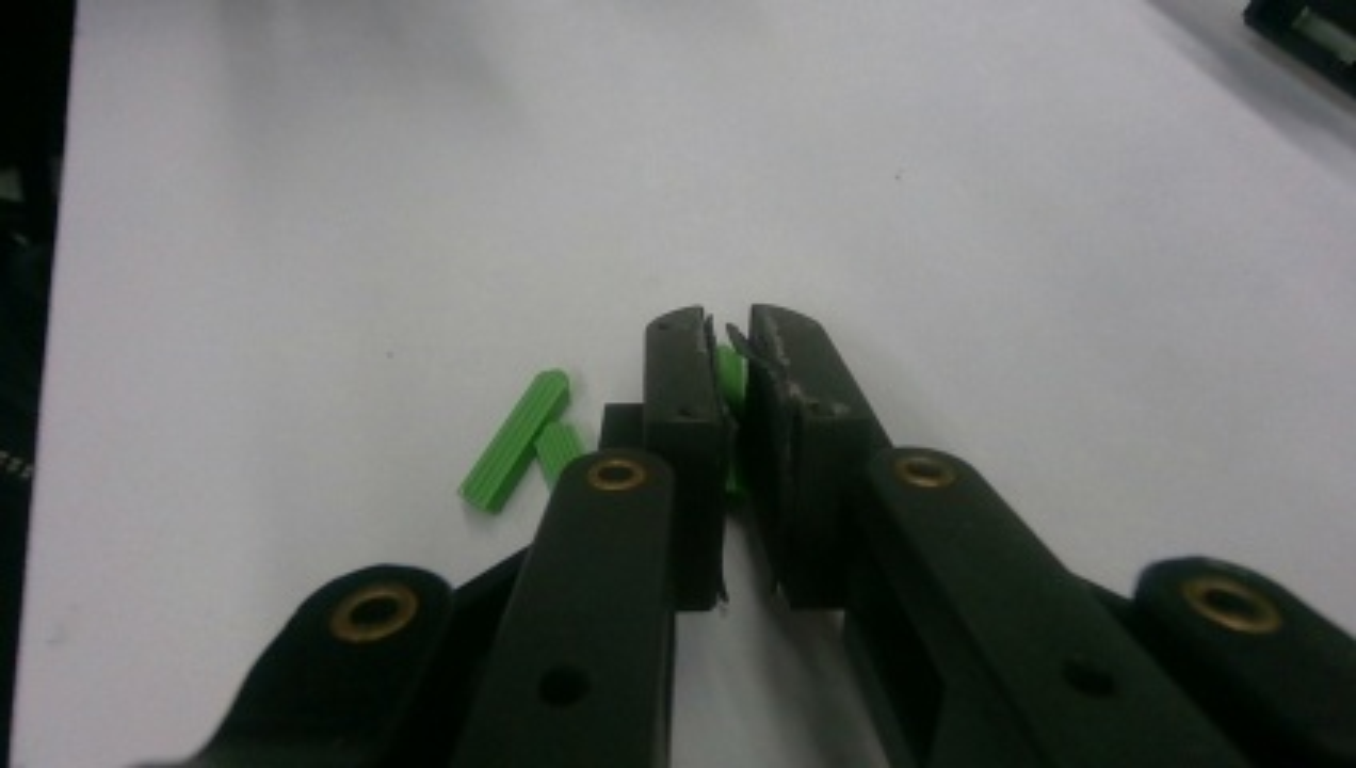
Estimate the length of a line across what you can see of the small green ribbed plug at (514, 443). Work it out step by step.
Actual span: about 2.5 cm
Edge pixels: (475, 507), (560, 372)
Span in the image = sqrt((560 - 475)^2 + (507 - 372)^2) = 160 px
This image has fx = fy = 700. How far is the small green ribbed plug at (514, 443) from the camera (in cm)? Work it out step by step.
Distance = focal length * actual span / span in the image = 700 * 2.5 / 160 = 10.9 cm
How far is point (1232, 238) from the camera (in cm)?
11.2
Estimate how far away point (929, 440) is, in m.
0.10
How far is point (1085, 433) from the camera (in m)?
0.10
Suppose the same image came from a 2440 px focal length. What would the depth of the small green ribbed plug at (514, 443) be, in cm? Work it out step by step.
Distance = focal length * actual span / span in the image = 2440 * 2.5 / 160 = 38.1 cm
